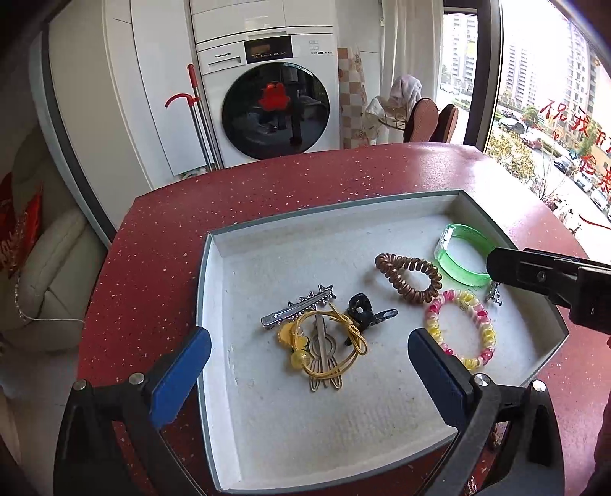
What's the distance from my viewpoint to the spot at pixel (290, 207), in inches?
11.1 in
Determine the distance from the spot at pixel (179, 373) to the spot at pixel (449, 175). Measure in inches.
16.6 in
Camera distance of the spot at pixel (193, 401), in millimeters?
139 mm
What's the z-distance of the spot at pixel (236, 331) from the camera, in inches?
6.9 in
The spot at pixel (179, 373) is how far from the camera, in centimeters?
7.5 cm
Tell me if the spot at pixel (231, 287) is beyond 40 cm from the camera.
no
